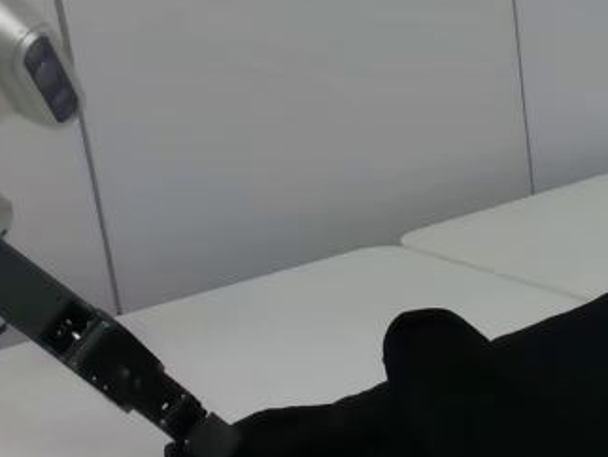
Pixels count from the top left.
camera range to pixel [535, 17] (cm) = 102.2
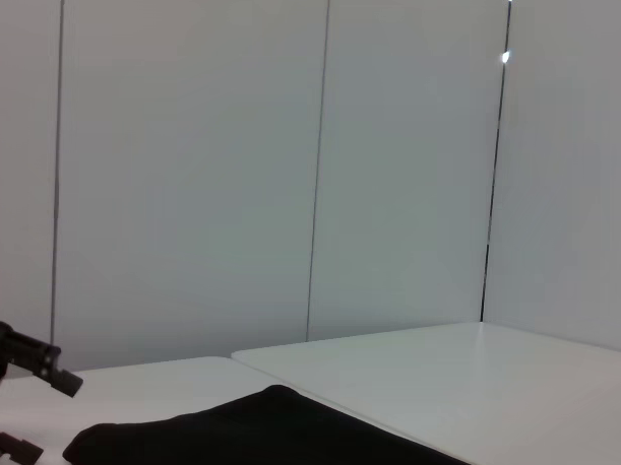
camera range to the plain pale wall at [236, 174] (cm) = 92.5
